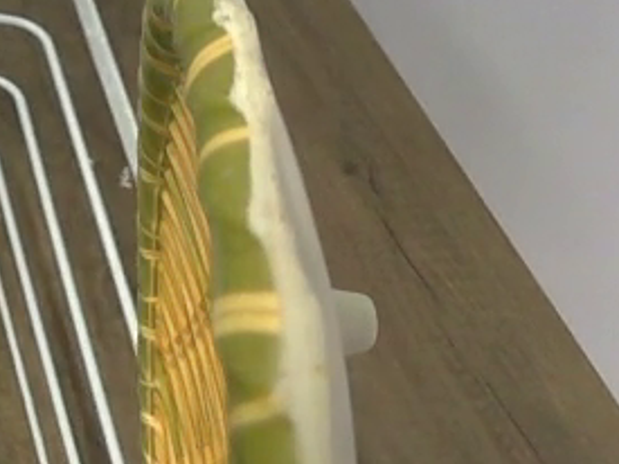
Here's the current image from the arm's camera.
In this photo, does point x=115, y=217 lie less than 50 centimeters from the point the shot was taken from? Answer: yep
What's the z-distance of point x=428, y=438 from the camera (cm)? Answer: 41.2 centimeters
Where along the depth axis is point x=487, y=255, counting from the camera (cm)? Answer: 53.0 centimeters
